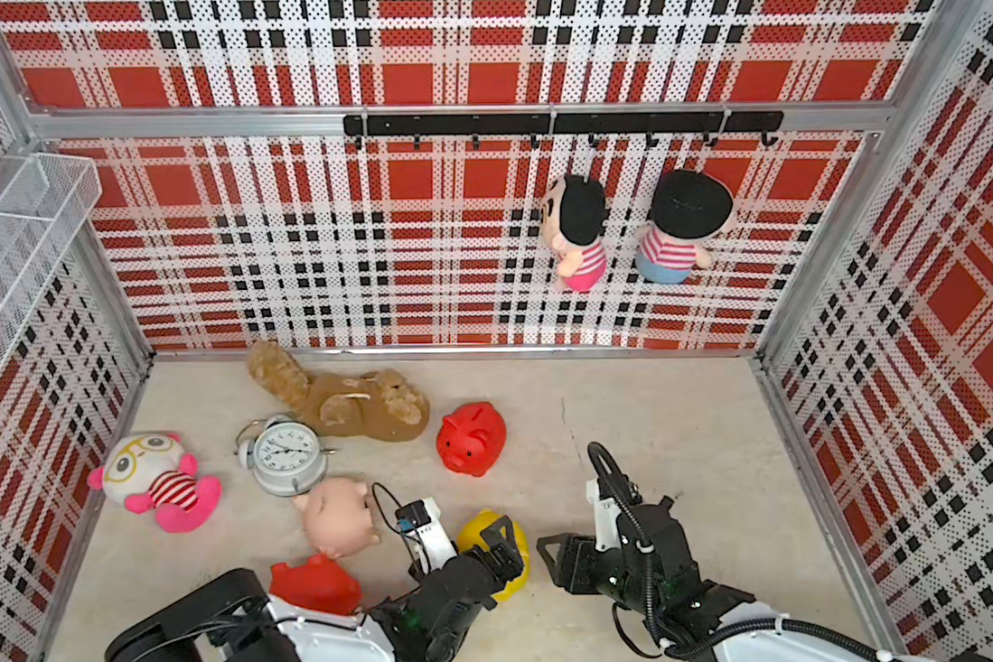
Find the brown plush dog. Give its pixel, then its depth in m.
(376, 405), 1.040 m
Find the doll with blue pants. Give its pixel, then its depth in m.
(688, 208), 0.941 m
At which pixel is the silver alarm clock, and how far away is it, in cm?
(284, 454), 104.7 cm
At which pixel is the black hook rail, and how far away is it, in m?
(709, 123), 0.905 m
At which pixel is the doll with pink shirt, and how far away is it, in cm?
(573, 207), 94.4 cm
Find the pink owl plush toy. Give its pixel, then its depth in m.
(149, 468), 0.991 m
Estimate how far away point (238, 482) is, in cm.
104.8
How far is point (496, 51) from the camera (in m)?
0.862
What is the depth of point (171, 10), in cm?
82.2
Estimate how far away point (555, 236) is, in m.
0.955
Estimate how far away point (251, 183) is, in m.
1.011
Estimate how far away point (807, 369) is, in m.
1.173
